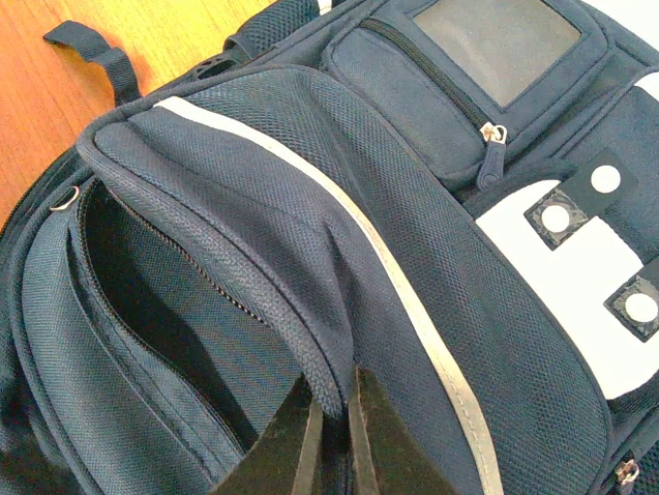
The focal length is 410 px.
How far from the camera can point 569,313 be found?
0.679ft

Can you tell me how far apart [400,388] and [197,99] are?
0.135 m

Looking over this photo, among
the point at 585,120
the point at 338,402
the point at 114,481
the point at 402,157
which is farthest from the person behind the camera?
the point at 585,120

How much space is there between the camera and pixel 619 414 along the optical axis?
20.0 centimetres

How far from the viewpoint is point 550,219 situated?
0.725 ft

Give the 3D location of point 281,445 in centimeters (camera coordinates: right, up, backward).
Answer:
(-0.7, -3.0, -6.1)

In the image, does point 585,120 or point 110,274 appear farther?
point 585,120

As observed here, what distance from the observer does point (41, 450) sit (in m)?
0.175

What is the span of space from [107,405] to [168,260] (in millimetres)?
65

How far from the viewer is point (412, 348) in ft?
0.470

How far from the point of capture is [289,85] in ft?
0.605

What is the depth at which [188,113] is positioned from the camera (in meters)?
0.156

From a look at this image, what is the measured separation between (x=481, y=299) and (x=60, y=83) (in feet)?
1.066

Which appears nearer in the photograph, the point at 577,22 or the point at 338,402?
the point at 338,402

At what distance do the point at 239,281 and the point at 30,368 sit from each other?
0.134 meters

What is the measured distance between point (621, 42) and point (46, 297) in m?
0.378

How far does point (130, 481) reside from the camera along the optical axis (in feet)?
0.512

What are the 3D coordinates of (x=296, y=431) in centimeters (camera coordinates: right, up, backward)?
(-0.5, -2.9, -6.5)

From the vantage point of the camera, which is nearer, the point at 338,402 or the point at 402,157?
the point at 338,402

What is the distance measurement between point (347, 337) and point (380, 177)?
10.5cm

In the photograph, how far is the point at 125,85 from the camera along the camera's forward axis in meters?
0.300

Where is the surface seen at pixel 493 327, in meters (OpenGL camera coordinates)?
(0.074, -0.036, -0.181)

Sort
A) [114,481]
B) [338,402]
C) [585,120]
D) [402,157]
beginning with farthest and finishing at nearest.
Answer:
[585,120], [402,157], [114,481], [338,402]
